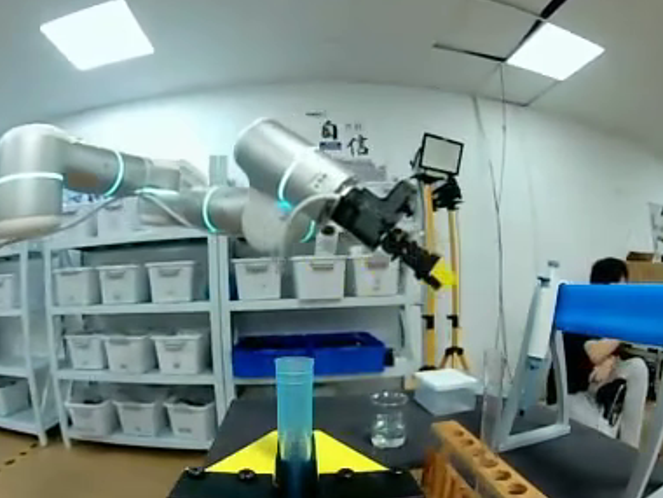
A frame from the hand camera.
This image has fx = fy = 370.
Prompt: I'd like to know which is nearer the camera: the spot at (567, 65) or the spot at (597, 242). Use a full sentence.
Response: From the camera's viewpoint, the closer of the spot at (567, 65) and the spot at (597, 242) is the spot at (567, 65).

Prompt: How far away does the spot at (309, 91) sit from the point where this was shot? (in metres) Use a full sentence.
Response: In camera coordinates, the spot at (309, 91) has a depth of 2.72 metres.

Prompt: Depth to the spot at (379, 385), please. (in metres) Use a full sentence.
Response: The spot at (379, 385) sits 2.29 metres from the camera.

